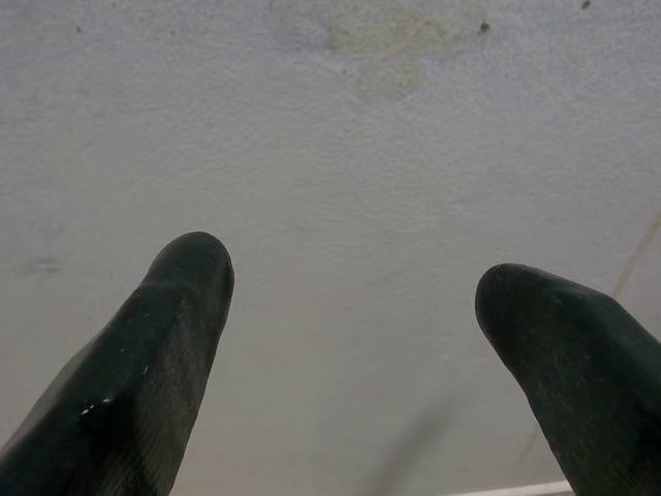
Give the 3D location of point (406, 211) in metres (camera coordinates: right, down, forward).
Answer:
(0.054, -0.028, 0.300)

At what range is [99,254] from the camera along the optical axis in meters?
0.300

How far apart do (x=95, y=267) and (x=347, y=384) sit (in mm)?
261

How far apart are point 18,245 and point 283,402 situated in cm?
28.0

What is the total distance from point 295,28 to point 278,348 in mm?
268

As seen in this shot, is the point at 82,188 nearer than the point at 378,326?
Yes

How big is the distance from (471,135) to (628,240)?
0.174 meters

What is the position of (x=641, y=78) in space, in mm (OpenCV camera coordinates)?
(188, -104, 249)

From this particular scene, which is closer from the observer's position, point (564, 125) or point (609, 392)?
point (609, 392)

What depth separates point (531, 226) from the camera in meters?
0.316

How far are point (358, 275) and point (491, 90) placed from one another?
0.164 meters

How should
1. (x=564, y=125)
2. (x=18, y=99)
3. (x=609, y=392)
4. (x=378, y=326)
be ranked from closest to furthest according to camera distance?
(x=609, y=392)
(x=18, y=99)
(x=564, y=125)
(x=378, y=326)

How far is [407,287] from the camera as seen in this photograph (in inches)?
13.78

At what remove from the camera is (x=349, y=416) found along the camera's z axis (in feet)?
1.551

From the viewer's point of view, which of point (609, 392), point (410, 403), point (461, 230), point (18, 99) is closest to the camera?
point (609, 392)

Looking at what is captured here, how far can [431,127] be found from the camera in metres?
0.260

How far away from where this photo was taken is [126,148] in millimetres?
252

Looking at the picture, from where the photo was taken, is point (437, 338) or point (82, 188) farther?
point (437, 338)

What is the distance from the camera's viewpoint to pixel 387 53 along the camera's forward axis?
230 mm

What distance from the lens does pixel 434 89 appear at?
24.5 cm

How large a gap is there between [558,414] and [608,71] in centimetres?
25.0

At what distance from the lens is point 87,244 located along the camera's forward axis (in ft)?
0.965

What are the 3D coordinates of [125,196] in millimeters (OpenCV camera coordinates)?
(-135, -35, 273)
